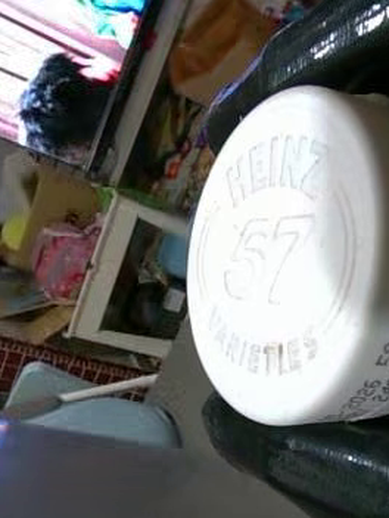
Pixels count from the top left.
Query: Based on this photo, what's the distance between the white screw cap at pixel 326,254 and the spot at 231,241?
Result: 1.6 centimeters
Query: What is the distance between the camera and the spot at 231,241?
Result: 7.2 centimeters
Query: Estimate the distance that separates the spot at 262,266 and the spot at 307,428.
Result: 1.9 centimeters
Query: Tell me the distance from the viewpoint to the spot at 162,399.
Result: 106.4 centimeters
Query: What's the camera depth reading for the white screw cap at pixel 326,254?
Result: 5.9 centimeters
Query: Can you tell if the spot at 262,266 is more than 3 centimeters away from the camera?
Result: Yes
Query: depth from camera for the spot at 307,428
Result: 6.4 centimeters
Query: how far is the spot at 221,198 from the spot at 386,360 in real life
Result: 3.0 centimeters
